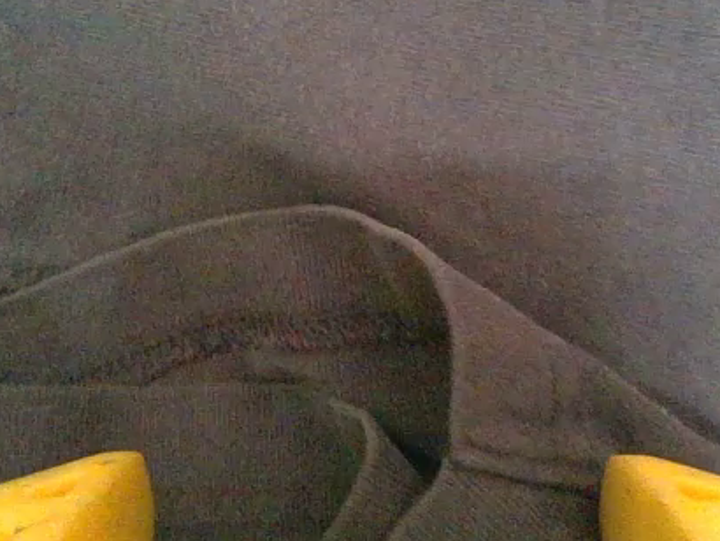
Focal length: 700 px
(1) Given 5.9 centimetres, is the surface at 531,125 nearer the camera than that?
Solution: no
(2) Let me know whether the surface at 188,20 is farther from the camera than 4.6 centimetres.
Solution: yes
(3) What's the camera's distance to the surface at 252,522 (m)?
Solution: 0.102 metres
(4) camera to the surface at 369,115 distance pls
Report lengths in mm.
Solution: 108 millimetres
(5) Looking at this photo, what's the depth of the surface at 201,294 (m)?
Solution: 0.106 metres
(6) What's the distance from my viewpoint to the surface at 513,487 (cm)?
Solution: 9.3 centimetres
